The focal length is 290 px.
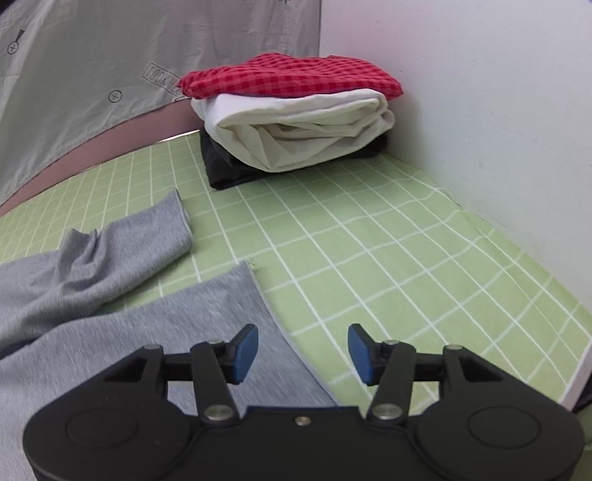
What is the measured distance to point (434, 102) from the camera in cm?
30.8

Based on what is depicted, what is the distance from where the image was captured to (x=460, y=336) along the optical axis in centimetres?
19.3

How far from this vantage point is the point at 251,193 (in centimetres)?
35.2

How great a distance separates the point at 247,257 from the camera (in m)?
0.268

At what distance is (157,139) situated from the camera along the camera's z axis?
20.89 inches

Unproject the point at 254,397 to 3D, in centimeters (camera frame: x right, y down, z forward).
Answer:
(-2.8, 10.2, 16.7)

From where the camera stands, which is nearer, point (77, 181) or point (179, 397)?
point (179, 397)

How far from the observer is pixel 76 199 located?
0.384 meters

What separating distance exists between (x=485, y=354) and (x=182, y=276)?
0.271 meters

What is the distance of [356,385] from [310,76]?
30.8 cm

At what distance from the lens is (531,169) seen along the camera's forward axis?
216 millimetres

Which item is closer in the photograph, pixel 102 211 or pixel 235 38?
pixel 102 211

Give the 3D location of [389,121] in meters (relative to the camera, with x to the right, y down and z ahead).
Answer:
(0.122, -0.160, 0.346)

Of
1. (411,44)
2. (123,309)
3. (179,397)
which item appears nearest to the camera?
(179,397)

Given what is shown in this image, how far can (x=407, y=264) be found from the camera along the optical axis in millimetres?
255

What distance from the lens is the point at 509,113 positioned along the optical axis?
0.713ft

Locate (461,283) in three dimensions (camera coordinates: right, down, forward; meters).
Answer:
(0.154, 0.038, 0.233)

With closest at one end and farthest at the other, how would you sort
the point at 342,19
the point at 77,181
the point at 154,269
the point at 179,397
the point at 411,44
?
the point at 179,397 < the point at 154,269 < the point at 411,44 < the point at 342,19 < the point at 77,181

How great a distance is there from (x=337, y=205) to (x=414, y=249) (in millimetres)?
104

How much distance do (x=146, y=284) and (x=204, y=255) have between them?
0.211 feet

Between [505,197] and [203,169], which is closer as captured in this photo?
[505,197]

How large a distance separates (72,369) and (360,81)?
16.30 inches

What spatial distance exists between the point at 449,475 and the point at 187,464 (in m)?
0.047
